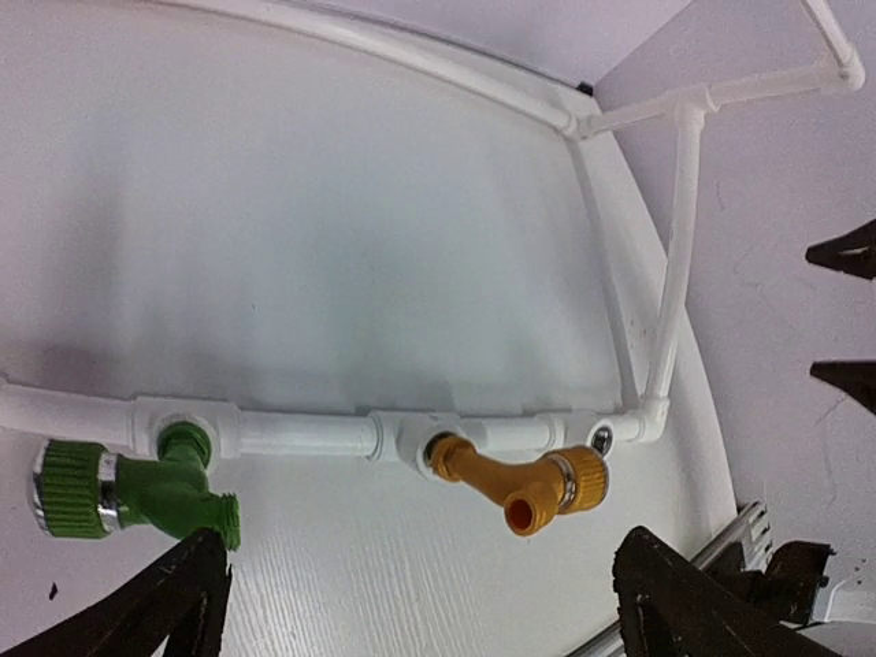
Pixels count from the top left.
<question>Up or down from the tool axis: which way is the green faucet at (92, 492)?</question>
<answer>down</answer>
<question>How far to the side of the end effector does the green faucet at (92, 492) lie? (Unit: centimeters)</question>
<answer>11.7 left</answer>
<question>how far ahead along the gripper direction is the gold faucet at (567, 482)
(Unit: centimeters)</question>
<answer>10.2</answer>
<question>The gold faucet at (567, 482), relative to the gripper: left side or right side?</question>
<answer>right</answer>
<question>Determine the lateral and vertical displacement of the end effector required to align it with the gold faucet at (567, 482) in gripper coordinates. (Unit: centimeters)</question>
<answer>7.1 right, 8.3 down</answer>
